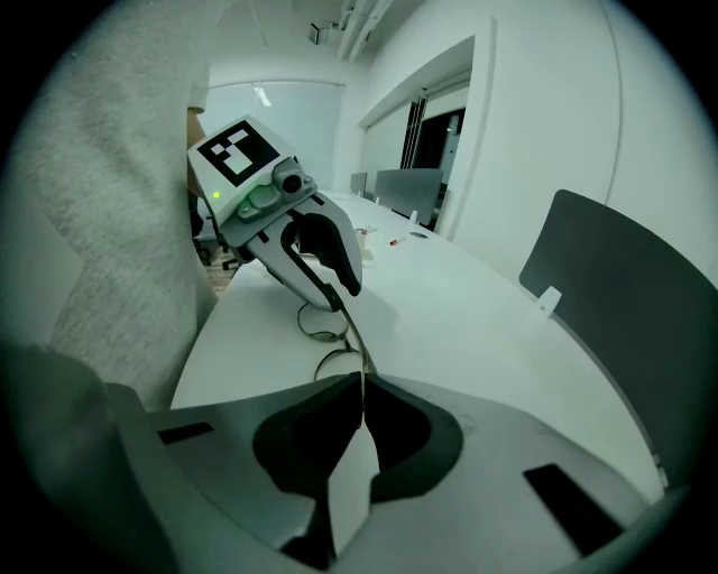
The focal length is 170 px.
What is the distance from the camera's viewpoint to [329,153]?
204.1 cm

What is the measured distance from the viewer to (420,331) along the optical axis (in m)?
0.194

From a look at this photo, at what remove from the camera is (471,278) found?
1.141ft

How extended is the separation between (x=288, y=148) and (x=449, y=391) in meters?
0.276

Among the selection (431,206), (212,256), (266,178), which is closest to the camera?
(266,178)

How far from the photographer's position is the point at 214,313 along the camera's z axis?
0.547ft

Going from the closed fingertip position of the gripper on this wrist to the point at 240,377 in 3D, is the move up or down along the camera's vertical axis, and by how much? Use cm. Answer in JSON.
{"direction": "down", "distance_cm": 2.1}

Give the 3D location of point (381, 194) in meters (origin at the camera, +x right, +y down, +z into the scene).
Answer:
(0.148, -0.709, 1.139)

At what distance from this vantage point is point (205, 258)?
68.26 inches

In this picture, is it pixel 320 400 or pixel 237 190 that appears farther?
pixel 237 190

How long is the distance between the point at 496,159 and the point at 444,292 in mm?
596

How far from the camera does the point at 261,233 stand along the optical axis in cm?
14.0

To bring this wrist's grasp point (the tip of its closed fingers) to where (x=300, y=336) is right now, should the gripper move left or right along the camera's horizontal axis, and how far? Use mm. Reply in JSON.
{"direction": "left", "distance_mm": 56}

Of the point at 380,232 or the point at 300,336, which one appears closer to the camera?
the point at 300,336

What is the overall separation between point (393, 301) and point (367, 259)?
13.7 centimetres

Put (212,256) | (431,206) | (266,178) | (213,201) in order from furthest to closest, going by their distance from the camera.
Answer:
(212,256)
(431,206)
(266,178)
(213,201)

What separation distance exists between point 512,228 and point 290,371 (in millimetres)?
685

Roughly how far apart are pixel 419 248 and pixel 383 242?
0.346 feet

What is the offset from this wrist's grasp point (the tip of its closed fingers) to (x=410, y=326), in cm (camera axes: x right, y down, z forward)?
(6.5, -0.9, 9.2)

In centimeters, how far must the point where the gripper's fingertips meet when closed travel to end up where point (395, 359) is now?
6.7

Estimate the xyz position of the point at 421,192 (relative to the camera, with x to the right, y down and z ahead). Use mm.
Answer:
(278, -463, 704)

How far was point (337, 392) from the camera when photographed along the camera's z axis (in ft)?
0.262

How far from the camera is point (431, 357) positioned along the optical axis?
0.539 feet

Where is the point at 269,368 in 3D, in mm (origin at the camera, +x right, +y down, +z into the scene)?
(-81, 68, 131)

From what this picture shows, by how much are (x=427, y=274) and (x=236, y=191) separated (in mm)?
327

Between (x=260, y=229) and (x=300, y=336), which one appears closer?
(x=260, y=229)

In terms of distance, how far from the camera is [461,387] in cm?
13.6
